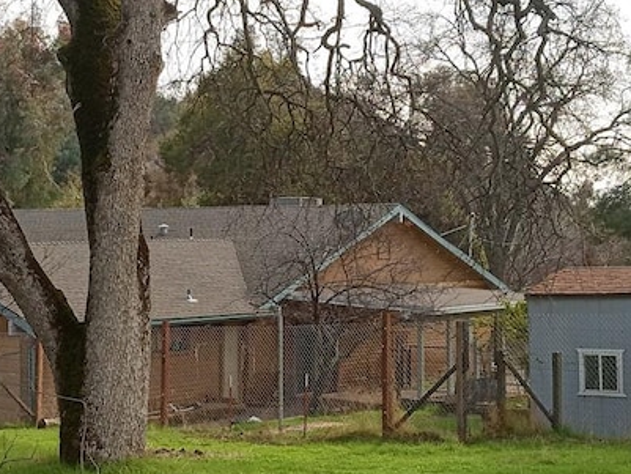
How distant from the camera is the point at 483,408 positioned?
17.2 metres

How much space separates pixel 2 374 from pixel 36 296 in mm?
9318

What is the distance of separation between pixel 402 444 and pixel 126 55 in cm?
611

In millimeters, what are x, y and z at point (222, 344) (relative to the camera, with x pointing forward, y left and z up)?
(22521, 1895, -2186)

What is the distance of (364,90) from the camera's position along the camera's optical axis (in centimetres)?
1333

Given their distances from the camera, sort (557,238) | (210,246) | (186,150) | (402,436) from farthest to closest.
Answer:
1. (186,150)
2. (210,246)
3. (402,436)
4. (557,238)

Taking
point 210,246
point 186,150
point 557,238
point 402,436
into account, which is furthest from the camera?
point 186,150

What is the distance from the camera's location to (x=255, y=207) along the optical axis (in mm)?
29658

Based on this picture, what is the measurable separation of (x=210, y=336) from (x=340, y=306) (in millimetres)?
2760

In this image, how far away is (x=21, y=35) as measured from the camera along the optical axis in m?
18.2

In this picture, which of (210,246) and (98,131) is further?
(210,246)

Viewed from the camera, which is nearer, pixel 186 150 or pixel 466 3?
pixel 466 3

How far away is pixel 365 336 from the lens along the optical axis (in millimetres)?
21932

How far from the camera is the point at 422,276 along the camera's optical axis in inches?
1063

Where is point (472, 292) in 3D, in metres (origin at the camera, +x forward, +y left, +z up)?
(27.21, -3.82, -1.34)

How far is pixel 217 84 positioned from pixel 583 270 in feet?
23.7

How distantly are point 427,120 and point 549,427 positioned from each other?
5033 millimetres

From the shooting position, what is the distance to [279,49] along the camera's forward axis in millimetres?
13780

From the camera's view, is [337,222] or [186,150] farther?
[186,150]

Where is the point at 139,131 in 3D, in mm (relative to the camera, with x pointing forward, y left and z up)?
(11674, 1864, 1117)

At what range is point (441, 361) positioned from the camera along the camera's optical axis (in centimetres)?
2618

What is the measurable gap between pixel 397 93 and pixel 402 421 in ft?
14.8

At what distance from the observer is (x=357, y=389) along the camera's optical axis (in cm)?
2275
